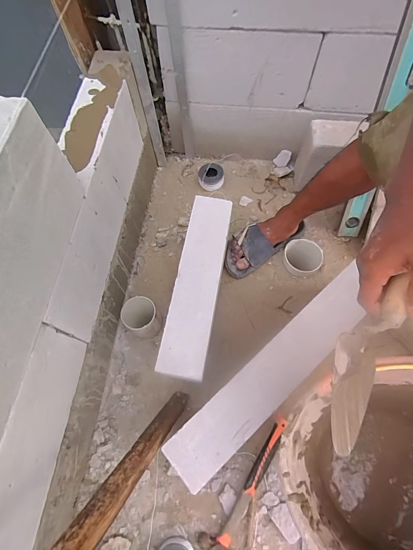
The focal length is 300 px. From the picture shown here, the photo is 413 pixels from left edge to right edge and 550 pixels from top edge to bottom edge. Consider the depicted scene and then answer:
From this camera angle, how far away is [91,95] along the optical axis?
71.5cm

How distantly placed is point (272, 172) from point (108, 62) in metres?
0.601

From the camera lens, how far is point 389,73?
2.078ft

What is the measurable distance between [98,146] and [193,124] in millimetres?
450

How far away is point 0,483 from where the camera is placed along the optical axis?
438mm

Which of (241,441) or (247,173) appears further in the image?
(247,173)

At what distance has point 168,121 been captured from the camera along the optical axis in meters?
1.014

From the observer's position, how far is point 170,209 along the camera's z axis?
103.9cm

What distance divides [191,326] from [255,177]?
65.0 cm

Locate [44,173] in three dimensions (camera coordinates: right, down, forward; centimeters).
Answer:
(-24.9, -15.6, 46.4)

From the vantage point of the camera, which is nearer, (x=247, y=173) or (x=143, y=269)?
(x=143, y=269)

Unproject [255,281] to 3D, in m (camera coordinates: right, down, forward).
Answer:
(0.150, 0.019, 0.930)

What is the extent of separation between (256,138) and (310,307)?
644mm

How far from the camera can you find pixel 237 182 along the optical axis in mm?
1076

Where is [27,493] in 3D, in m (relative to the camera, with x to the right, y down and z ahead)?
(-0.305, 0.373, 0.514)

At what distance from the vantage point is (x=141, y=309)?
31.34 inches

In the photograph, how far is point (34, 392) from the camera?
499mm

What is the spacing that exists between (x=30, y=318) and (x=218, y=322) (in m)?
0.518

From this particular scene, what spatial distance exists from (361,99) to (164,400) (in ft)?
3.285

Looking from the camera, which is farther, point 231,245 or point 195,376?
point 231,245

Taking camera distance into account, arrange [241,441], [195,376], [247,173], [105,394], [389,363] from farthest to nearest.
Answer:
[247,173] > [105,394] > [195,376] > [241,441] > [389,363]

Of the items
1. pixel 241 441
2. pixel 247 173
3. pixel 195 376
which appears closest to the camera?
pixel 241 441

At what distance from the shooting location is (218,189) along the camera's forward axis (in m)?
1.060
